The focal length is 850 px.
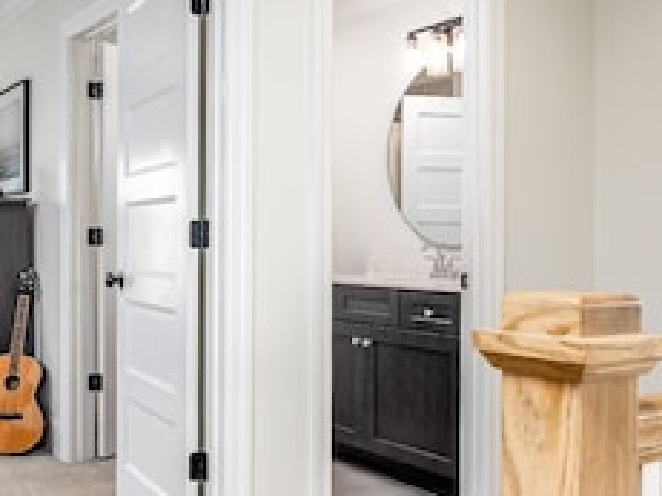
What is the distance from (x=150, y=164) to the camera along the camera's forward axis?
9.75 ft

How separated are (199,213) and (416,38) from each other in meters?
2.12

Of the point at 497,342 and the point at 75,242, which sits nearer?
the point at 497,342

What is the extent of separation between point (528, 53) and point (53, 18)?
2350mm

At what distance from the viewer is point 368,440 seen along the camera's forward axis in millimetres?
3937

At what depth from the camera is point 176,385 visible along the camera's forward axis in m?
2.73

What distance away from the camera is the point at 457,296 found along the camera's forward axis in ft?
11.5

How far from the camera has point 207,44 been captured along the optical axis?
2.64m

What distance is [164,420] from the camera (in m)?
2.81

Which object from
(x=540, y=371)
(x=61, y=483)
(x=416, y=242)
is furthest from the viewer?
(x=416, y=242)

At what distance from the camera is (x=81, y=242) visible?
4.06 m

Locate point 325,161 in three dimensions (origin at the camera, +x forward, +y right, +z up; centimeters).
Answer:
(274, -3, 27)

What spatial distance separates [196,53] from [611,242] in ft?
6.21

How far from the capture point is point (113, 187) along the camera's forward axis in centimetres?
411

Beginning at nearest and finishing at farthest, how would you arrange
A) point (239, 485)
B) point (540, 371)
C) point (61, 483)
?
point (540, 371) < point (239, 485) < point (61, 483)

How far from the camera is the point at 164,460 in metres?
2.81

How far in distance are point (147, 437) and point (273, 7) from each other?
151cm

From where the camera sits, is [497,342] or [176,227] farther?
[176,227]

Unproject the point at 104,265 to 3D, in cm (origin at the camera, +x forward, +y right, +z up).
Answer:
(412, -112, -8)

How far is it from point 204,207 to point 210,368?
50 centimetres

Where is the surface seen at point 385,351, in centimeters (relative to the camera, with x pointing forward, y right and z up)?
(386, 23, -46)

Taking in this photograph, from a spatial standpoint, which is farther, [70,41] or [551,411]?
[70,41]

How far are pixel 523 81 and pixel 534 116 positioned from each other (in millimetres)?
142
